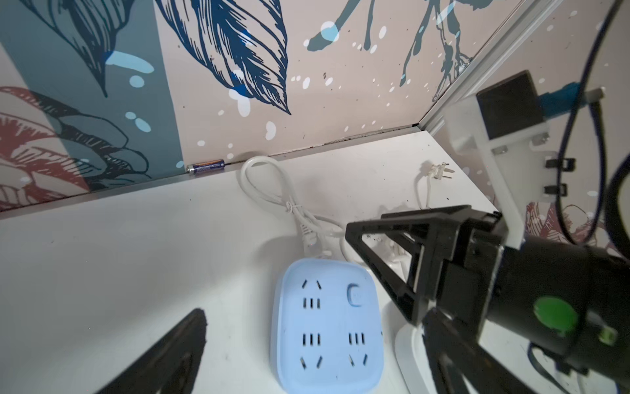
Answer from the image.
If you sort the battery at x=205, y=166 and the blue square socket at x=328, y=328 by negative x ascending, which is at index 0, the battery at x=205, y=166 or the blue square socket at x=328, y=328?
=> the blue square socket
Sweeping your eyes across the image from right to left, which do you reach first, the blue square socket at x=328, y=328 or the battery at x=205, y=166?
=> the blue square socket
